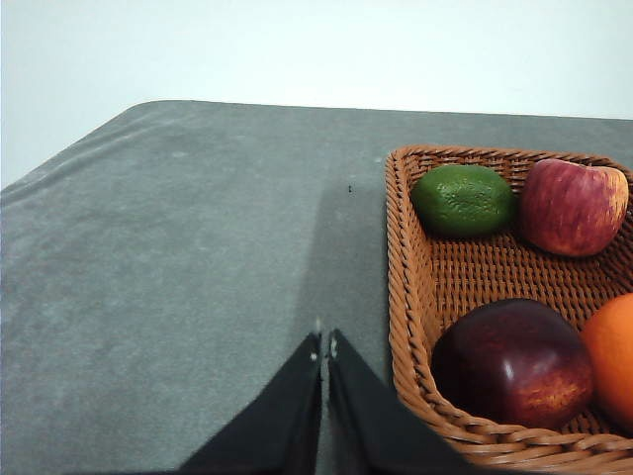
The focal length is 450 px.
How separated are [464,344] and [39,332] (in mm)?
263

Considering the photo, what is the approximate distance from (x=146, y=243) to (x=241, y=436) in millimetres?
334

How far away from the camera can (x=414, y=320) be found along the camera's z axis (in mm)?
211

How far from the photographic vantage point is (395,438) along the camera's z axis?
76mm

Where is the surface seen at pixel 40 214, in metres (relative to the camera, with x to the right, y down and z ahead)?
(-0.269, -0.021, 0.420)

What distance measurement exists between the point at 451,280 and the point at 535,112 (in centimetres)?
49.6

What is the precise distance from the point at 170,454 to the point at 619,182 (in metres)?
0.331

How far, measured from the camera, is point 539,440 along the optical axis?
0.159 meters

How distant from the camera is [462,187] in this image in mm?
342

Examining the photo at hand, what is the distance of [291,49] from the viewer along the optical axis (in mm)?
683

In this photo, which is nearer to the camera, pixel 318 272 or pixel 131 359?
pixel 131 359

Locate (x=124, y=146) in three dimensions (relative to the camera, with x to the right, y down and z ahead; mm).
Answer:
(-257, -113, 566)

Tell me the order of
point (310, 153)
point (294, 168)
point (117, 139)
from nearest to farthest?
point (294, 168), point (310, 153), point (117, 139)

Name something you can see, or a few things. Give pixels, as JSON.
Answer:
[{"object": "basket", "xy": [425, 287]}]

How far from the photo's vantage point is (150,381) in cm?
25.9

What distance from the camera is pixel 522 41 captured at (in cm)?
64.9

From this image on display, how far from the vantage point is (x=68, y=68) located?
72.8 cm

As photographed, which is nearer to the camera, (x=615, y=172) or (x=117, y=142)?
(x=615, y=172)
